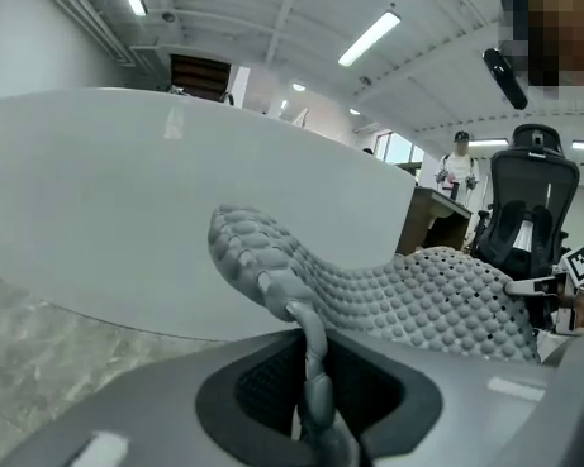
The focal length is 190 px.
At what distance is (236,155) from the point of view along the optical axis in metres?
0.399

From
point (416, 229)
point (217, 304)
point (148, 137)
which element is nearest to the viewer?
point (148, 137)

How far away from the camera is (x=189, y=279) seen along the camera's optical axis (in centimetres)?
44.4

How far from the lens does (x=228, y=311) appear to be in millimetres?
487

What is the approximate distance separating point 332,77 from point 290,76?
819mm

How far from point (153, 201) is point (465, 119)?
4892mm

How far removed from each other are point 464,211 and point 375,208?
1635 mm

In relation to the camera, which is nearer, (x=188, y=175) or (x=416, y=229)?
(x=188, y=175)

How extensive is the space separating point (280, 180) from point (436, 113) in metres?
4.546

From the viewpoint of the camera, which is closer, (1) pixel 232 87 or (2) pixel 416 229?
(2) pixel 416 229

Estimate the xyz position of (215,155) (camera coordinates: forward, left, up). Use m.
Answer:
(0.390, 0.166, 0.169)

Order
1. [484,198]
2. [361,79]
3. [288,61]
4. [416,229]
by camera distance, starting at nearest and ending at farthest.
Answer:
[416,229] < [361,79] < [288,61] < [484,198]

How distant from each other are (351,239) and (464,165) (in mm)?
2303

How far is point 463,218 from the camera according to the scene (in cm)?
147.9

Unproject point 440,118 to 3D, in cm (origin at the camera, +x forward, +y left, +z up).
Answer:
(301.7, -308.0, 251.6)

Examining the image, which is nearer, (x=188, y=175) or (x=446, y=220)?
(x=188, y=175)

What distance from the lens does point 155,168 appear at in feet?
1.202

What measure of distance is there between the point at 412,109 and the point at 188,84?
190.18 inches

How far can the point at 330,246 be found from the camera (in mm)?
508

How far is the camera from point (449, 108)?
2.572 m

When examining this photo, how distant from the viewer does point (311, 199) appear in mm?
461

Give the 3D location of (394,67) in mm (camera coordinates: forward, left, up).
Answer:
(2265, -1575, 2728)

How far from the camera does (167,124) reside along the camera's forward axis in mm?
350
